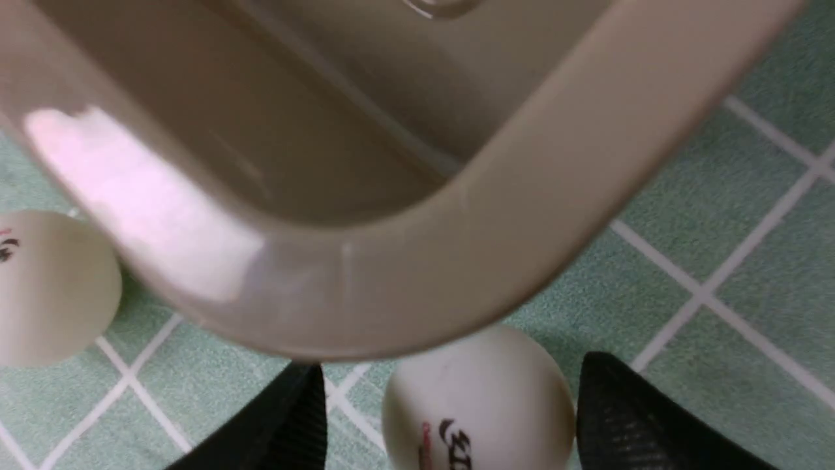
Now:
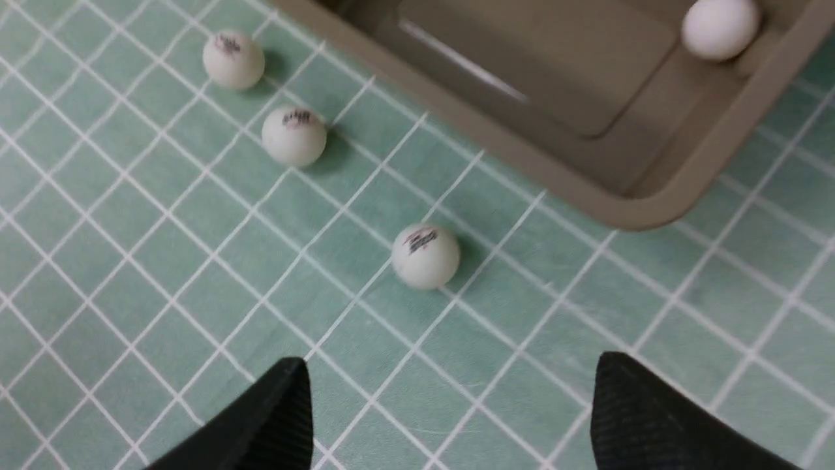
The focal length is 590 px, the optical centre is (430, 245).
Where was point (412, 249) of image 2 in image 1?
out of view
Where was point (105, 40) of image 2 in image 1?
out of view
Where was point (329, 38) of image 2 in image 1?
out of view
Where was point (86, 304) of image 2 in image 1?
out of view
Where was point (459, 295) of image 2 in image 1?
[134, 370]
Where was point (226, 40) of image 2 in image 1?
out of view
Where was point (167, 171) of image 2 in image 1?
out of view
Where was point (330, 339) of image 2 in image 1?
out of view
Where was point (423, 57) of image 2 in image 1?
out of view
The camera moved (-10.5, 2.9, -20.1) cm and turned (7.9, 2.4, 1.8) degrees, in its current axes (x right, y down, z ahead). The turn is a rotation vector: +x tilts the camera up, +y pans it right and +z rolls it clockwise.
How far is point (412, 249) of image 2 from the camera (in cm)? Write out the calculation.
In image 1: out of view, so can't triangulate
Estimated depth ≈ 32.9 cm
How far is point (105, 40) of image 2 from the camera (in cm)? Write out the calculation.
In image 1: out of view, so can't triangulate
Estimated depth ≈ 45.8 cm
